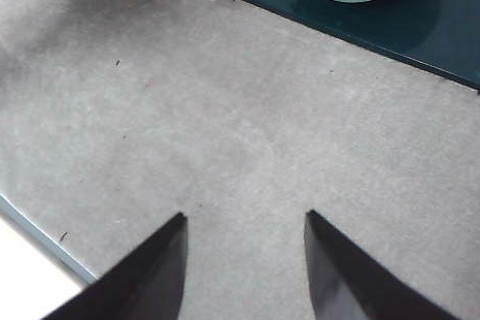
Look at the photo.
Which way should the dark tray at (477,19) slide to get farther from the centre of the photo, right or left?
Right
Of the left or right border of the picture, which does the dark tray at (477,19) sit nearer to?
Right
